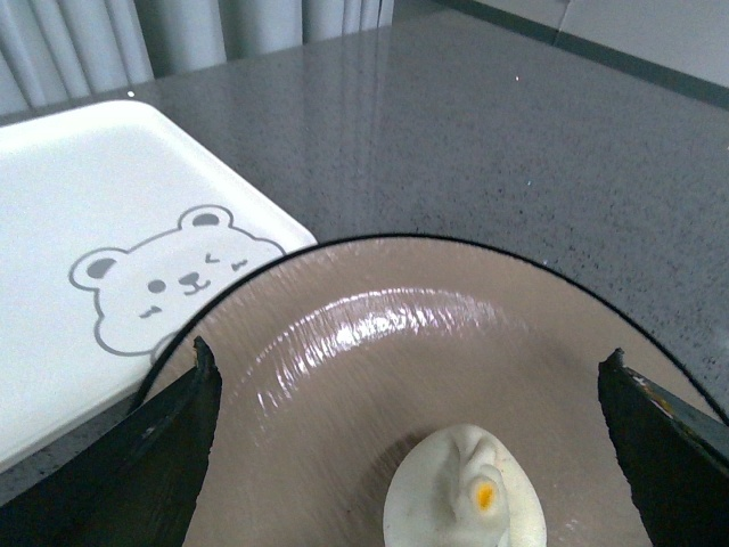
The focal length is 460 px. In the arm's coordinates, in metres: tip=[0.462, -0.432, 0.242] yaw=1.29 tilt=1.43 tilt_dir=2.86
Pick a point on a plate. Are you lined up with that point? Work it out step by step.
Plate: at (360, 347)
Spot straight below the gripper: (382, 525)
Error right in the image: about -0.008 m
Error up in the image: about 0.080 m
Image right, in the arm's axes = (cos(yaw), sin(yaw)) = (cos(1.29), sin(1.29)) = (0.277, 0.961)
Image up, in the arm's axes = (-sin(yaw), cos(yaw)) = (-0.961, 0.277)
Move = error right * image right + error up * image up = -0.008 * (0.277, 0.961) + 0.080 * (-0.961, 0.277) = (-0.079, 0.014) m
Goal = tip + move = (0.462, -0.432) + (-0.079, 0.014) = (0.383, -0.418) m
Distance to move = sqrt((-0.079)^2 + 0.014^2) = 0.080 m
Lined up (within 0.02 m)? 0.080 >= 0.02, so no
